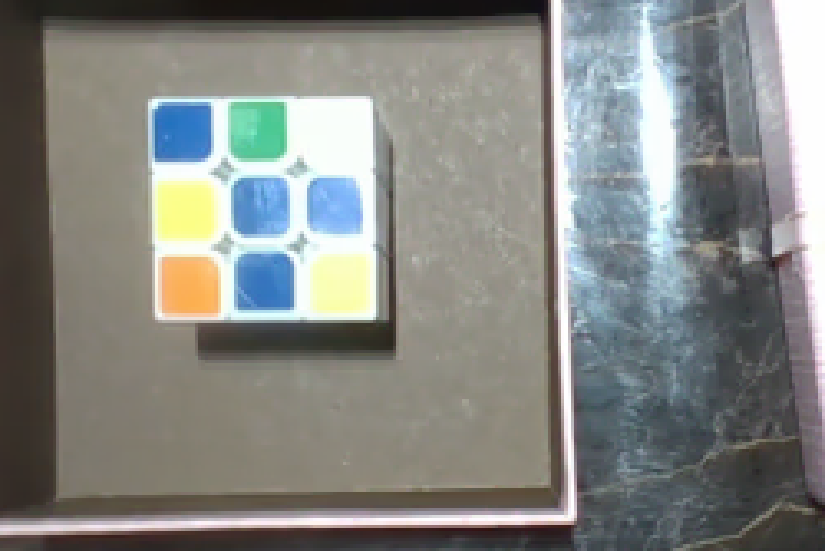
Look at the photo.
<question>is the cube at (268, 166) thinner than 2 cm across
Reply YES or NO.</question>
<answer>NO</answer>
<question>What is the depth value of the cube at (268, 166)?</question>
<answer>36.6 cm, roughly.</answer>
